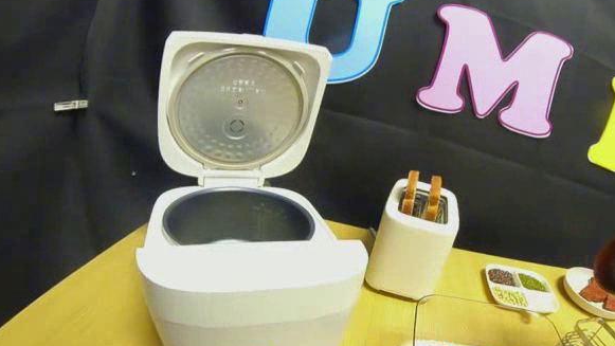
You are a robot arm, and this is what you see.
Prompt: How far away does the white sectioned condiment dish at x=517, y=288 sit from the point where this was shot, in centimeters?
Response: About 61.4 cm

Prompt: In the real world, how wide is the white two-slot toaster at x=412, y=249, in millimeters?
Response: About 121 mm

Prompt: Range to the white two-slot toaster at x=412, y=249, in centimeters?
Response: About 51.8 cm

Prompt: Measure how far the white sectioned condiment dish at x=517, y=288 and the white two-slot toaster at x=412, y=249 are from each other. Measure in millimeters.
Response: About 285 mm

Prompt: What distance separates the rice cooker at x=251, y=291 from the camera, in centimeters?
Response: About 26.2 cm

